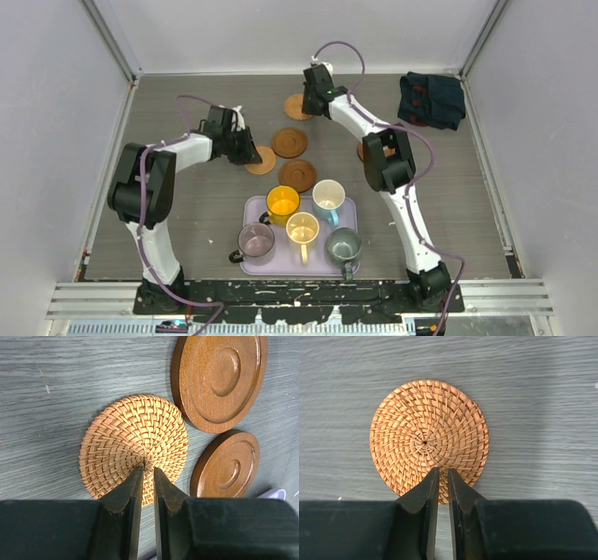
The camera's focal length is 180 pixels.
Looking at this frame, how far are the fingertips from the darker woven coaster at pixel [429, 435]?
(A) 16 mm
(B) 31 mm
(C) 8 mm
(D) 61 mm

(B) 31 mm

